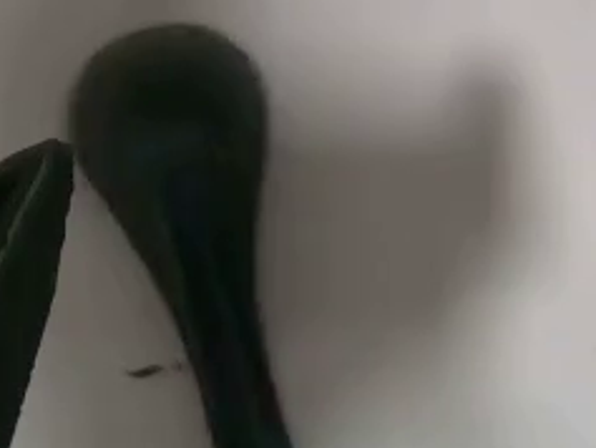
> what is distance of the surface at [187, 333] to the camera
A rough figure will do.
181 millimetres
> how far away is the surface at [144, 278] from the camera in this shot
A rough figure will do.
189 millimetres
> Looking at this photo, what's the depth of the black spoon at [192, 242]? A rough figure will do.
176 millimetres
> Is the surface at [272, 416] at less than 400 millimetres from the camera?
Yep
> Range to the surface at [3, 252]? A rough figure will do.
96 millimetres
